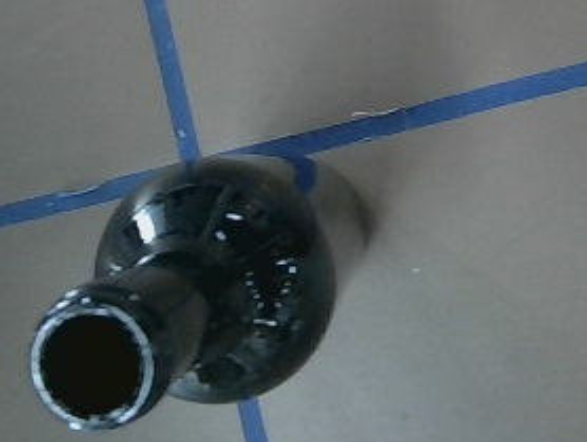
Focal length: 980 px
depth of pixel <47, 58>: 45 centimetres
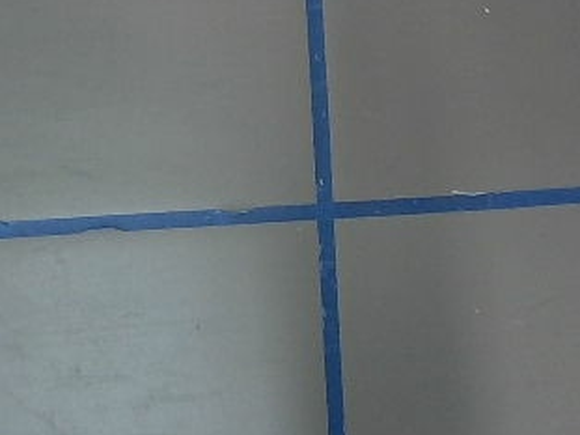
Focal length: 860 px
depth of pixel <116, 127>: 51 centimetres
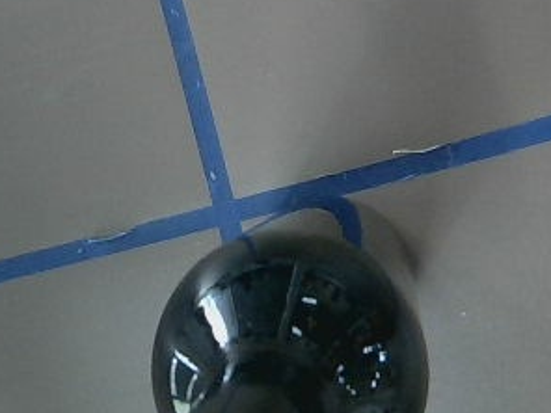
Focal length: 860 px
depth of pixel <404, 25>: 36 centimetres
